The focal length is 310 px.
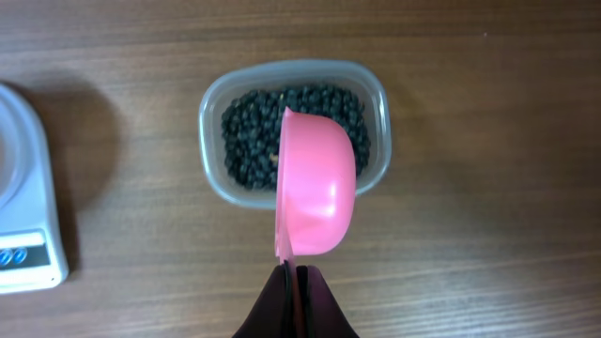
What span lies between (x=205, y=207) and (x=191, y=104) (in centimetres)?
11.1

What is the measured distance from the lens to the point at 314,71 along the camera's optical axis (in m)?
0.260

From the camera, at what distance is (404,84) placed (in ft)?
1.089

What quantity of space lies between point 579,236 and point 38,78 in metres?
0.620

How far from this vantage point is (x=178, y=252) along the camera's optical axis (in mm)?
328

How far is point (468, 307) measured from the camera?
345 millimetres

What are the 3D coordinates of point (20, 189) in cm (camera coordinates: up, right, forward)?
(-2.0, -27.0, 29.4)

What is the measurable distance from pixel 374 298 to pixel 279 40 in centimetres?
30.1

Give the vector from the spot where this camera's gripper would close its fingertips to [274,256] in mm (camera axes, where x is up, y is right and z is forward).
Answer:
(-61, -24, 237)

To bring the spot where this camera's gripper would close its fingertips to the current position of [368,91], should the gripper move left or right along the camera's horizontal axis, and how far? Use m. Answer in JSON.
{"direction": "right", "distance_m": 0.061}

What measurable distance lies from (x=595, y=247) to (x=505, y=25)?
0.275 metres

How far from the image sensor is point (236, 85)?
0.258 m

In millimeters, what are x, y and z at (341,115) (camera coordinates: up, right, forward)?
(49, 41, 284)

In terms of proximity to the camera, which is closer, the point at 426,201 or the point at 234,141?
the point at 234,141

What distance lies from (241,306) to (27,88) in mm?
322

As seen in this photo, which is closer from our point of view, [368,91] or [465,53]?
[368,91]

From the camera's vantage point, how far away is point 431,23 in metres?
0.331

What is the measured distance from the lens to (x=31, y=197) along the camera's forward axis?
296 mm

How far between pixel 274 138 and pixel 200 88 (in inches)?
4.38

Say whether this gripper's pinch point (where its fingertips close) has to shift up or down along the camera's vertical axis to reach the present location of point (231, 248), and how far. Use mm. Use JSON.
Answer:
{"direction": "down", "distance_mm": 52}

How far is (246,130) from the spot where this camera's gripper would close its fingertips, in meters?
0.198

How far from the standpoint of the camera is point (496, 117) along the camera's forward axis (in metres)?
0.338

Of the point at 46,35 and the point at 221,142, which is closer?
the point at 221,142

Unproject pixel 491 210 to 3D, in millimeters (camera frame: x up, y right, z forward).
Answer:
(-48, 220, 342)

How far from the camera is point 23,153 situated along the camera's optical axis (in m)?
0.287
